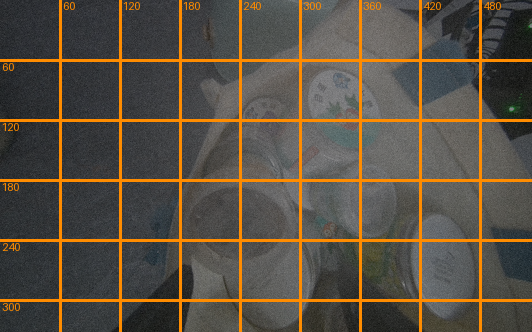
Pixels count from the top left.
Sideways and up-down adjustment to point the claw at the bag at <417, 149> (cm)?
16.2 centimeters to the right; 1.6 centimeters up
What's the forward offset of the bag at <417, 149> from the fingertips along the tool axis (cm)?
Around 12.0 centimeters
